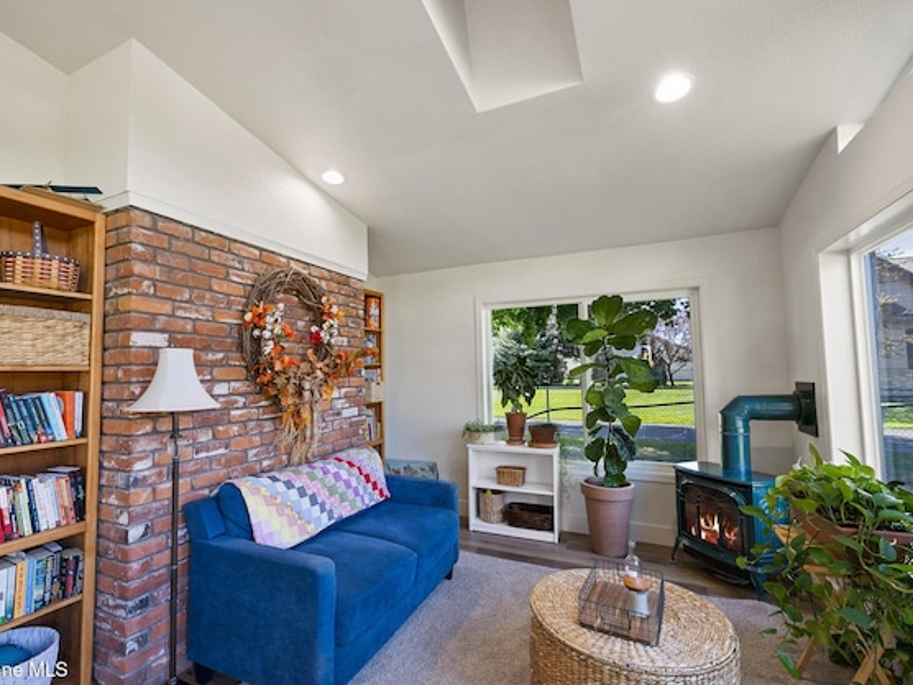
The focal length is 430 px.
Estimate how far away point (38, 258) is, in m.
1.77
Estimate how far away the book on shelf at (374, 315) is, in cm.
405.5
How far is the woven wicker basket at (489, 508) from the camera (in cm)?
377.7
